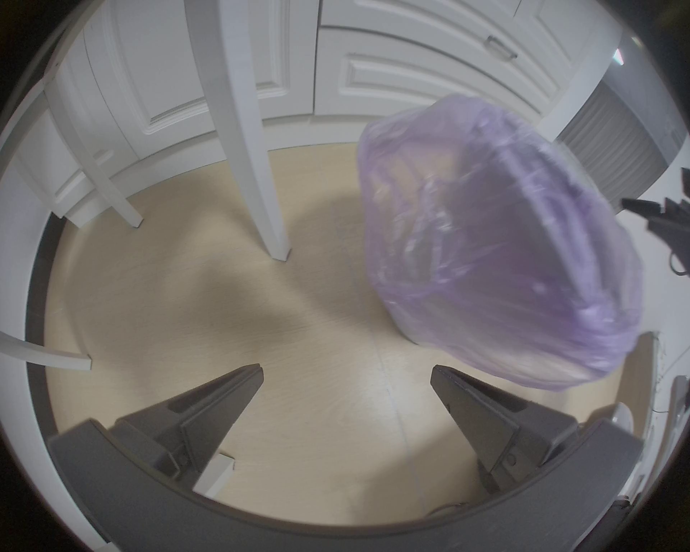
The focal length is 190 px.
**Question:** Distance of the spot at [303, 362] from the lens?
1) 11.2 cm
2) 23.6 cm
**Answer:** 2

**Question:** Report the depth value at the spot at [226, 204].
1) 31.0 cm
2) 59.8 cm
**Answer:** 1

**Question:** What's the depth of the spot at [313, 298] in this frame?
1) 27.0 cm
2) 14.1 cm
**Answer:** 1

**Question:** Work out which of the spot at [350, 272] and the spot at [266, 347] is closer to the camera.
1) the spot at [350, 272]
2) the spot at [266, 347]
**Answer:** 2

